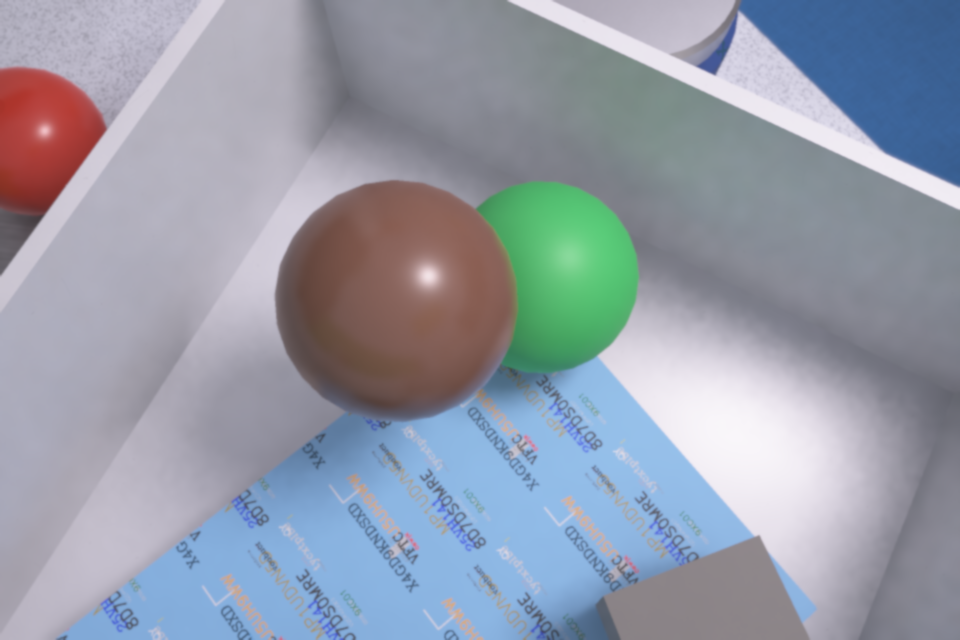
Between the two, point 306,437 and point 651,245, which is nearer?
point 306,437

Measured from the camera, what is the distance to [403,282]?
20.8 centimetres

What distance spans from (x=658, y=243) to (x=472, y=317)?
0.162m

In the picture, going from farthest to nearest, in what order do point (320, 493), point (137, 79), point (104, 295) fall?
1. point (137, 79)
2. point (320, 493)
3. point (104, 295)

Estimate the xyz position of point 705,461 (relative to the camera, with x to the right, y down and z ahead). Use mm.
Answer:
(90, 57, 334)

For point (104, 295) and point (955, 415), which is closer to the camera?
point (104, 295)

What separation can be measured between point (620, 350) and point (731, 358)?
0.046 meters

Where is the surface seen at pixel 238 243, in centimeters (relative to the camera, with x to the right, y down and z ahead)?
(-10.0, -3.2, 34.4)

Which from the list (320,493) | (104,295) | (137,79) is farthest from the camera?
(137,79)

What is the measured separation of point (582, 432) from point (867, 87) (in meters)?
0.987

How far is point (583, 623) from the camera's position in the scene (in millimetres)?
293

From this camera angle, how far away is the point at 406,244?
210 millimetres

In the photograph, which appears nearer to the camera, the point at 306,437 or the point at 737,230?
the point at 737,230

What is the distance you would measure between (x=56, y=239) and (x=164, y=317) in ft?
0.274

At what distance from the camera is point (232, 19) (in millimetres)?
263

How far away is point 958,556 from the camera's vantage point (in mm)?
279

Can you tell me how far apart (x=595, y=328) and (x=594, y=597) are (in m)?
0.099

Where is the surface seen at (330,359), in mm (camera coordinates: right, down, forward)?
(-38, 10, 215)

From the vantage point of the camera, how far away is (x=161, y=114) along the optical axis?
25.2 cm

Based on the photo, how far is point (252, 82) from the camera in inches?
11.52

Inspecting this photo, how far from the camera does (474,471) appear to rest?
1.006 feet

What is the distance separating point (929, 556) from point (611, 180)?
0.178m

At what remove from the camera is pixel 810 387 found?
342 millimetres
